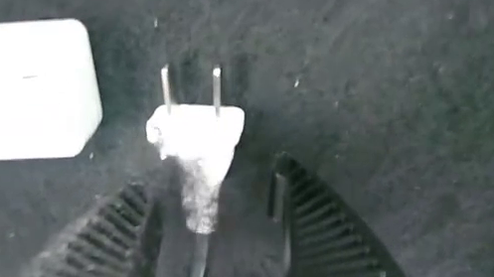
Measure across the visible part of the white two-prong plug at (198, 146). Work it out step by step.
Real size: about 2.4 cm
Edge pixels: (146, 132), (232, 156)
Size in pixels = sqrt((232 - 146)^2 + (156 - 132)^2) = 89 px
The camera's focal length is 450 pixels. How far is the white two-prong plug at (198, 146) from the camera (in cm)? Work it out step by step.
Distance from the camera = focal length * real size / size in pixels = 450 * 2.4 / 89 = 12.1 cm
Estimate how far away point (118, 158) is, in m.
0.130
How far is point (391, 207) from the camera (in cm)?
13.3
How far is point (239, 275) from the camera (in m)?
0.146
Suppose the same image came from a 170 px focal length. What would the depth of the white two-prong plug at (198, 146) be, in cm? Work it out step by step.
Distance from the camera = focal length * real size / size in pixels = 170 * 2.4 / 89 = 4.6 cm
